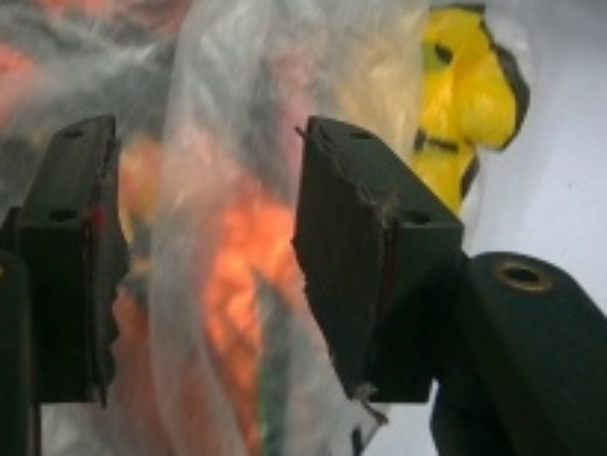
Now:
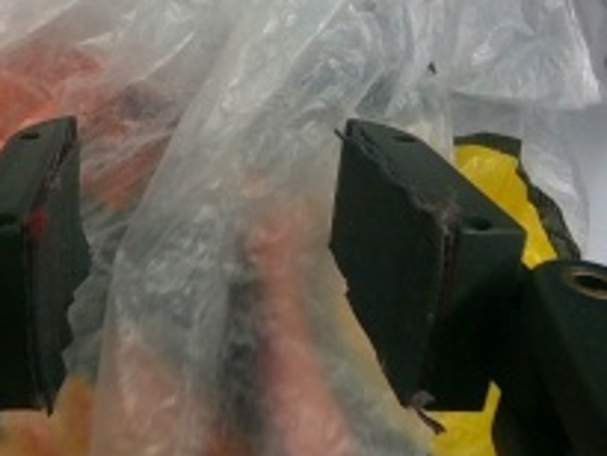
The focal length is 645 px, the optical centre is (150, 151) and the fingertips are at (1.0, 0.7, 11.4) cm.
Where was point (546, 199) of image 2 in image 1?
[504, 52]
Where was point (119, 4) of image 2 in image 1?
out of view
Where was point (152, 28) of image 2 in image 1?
out of view
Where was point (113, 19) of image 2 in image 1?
out of view
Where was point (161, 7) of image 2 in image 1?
out of view
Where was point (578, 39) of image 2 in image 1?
out of view
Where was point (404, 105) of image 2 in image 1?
out of view
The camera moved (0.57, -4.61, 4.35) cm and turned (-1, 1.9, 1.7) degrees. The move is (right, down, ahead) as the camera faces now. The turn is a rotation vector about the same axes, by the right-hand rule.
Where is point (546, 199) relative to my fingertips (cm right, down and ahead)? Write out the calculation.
Same point in image 1: (504, 52)
Lens distortion: small
Corrected for the turn = (504, 52) rotated by (1, -1.9, -1.7) degrees = (474, 32)
Shift in y = 32 - 199 = -167 px
Pixels from centre = 32 - 151 = -119 px
Depth = (focal length * move down - pixels from centre * move ahead) / shift = (645 * (-4.61) - (-119) * 4.35) / (-167) = (-2973.45 - (-517.65)) / (-167) = -2455.8 / (-167) = 14.7 cm
Right of the camera = (x - centre x) * depth / focal length = (546 - 150) * 14.7 / 645 = 9.0 cm
Down from the camera = (y - centre y) * depth / focal length = (199 - 151) * 14.7 / 645 = 1.1 cm
Offset = (right, down, depth) - fingertips = (9.0, 1.1, 14.7) - (1.0, 0.7, 11.4) = (8.0, 0.4, 3.3) cm
Between the fingers? no
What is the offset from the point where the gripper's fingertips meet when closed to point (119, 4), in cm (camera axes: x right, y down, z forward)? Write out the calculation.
Same point in image 1: out of view, so can't triangulate
Depth by eye: about 15.7 cm
Right of the camera = (x - centre x) * depth / focal length = (119 - 150) * 15.7 / 645 = -0.8 cm
Down from the camera = (y - centre y) * depth / focal length = (4 - 151) * 15.7 / 645 = -3.6 cm
Offset = (right, down, depth) - fingertips = (-0.8, -3.6, 15.7) - (1.0, 0.7, 11.4) = (-1.8, -4.3, 4.3) cm
Between the fingers? no
